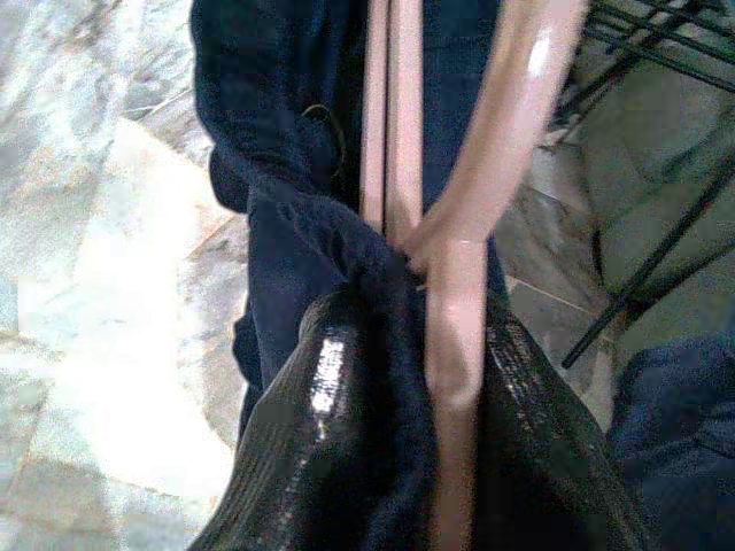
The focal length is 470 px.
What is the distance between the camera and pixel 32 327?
736 millimetres

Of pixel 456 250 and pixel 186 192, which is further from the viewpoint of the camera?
pixel 186 192

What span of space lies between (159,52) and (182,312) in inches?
26.67

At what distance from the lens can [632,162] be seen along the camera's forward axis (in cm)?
102.6

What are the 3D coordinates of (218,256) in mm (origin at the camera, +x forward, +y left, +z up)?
(875, 285, 30)

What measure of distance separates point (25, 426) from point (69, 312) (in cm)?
18.1

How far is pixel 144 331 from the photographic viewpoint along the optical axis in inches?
30.47

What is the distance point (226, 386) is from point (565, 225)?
0.90m

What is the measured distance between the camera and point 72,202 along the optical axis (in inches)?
33.57

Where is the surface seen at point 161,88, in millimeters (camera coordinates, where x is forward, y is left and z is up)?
(1033, 469, 414)

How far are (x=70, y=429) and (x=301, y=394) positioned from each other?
791mm

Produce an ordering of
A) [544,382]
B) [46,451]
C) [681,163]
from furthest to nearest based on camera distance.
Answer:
[681,163], [46,451], [544,382]

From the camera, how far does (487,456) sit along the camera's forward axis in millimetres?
61

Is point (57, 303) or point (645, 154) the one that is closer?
point (57, 303)

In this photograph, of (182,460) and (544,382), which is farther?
(182,460)

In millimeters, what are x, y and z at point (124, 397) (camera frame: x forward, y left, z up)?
(719, 383, -196)

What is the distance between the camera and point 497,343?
6.5 cm

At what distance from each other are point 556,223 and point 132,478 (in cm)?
105.1

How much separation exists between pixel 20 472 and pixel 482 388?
0.81m

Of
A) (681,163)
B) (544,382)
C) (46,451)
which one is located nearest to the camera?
(544,382)

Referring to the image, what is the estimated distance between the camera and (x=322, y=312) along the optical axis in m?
0.07

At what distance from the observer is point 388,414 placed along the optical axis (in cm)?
6.3

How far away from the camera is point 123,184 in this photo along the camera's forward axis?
2.942 feet
